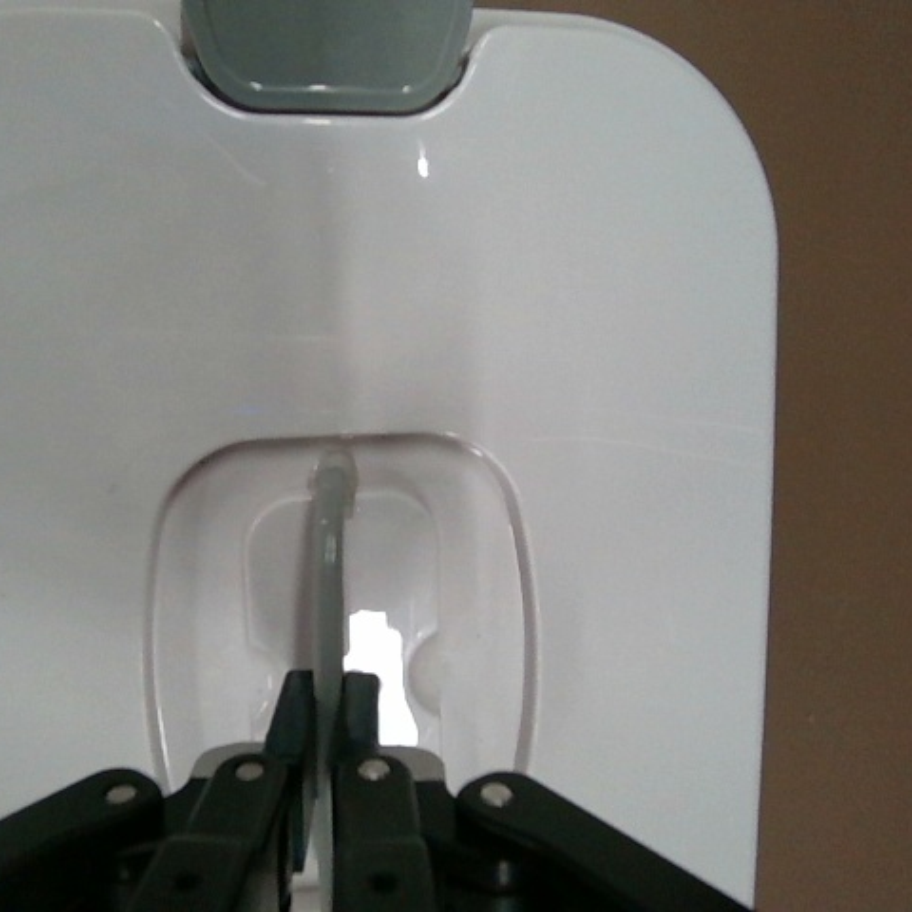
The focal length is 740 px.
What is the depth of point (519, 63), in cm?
17.7
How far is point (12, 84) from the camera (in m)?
0.167
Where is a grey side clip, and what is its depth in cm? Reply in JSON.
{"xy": [270, 56], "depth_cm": 16.7}
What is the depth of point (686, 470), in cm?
19.7
